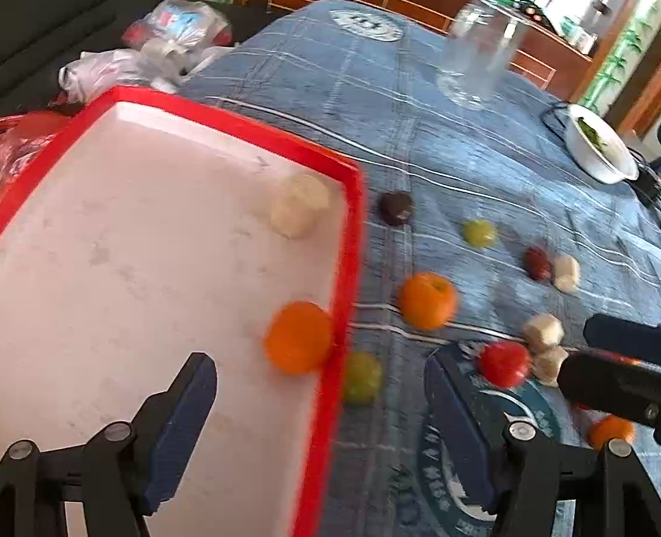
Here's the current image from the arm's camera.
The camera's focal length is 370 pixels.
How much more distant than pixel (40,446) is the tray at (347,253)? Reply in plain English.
The gap is 0.105 m.
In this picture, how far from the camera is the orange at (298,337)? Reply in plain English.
I'd estimate 0.167 m.
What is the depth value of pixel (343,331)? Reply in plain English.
Looks like 0.181 m.
